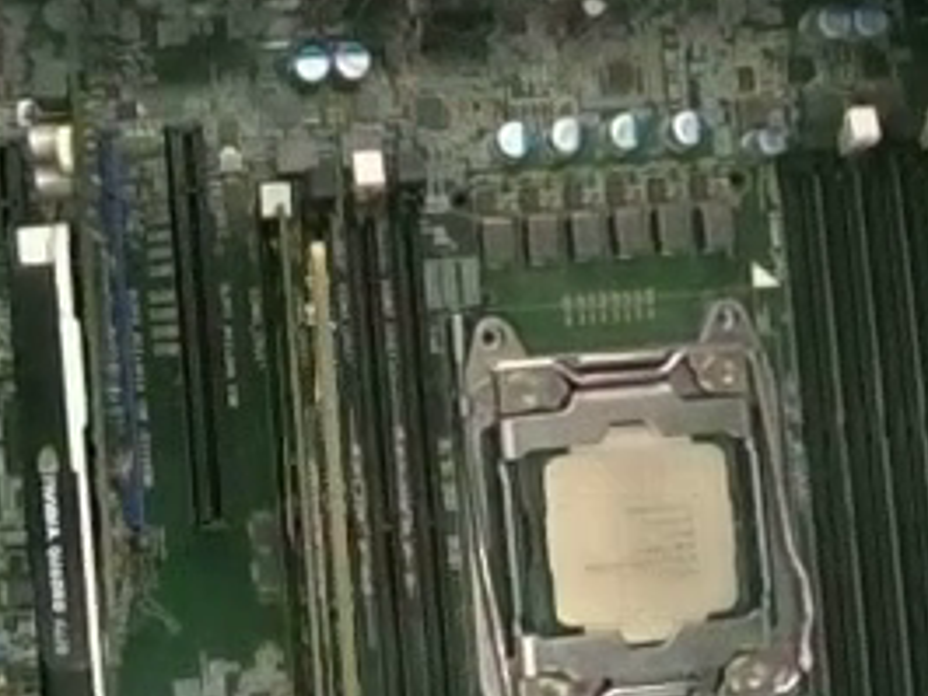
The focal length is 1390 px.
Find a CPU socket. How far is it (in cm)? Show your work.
Location: (639, 529)
Endpoints: (466, 547), (794, 517)
Apparent size = sqrt((794 - 466)**2 + (547 - 517)**2) = 329 px
Physical size ~ 7.7 cm
Distance from the camera = focal length * physical size / apparent size = 1390 * 7.7 / 329 = 32.5 cm
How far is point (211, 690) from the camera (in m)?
0.312
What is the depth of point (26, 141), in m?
0.315
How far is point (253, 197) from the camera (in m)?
0.318
